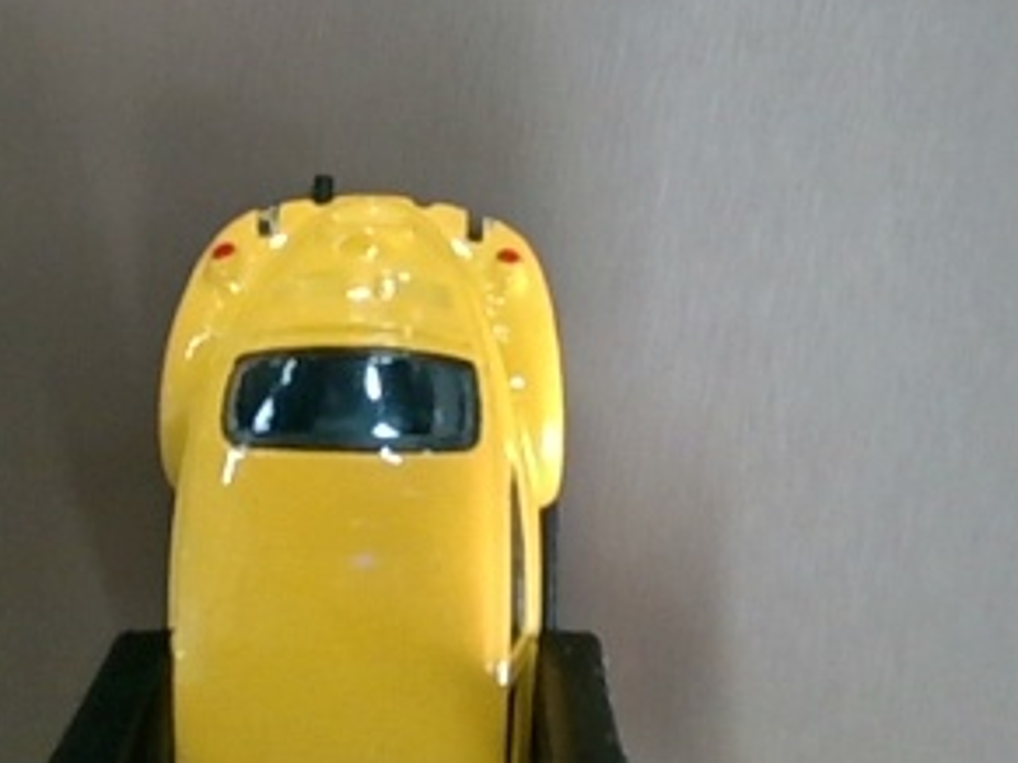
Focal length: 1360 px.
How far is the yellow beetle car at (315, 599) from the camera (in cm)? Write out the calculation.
True size ≈ 3.7 cm
Endpoints: (168, 597), (539, 604)
Apparent size = √((539 - 168)² + (604 - 597)²) = 371 px
Distance from the camera = focal length × true size / apparent size = 1360 × 3.7 / 371 = 13.6 cm
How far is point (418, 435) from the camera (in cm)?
13.0
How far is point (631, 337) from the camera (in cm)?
16.5
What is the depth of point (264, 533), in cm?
12.8
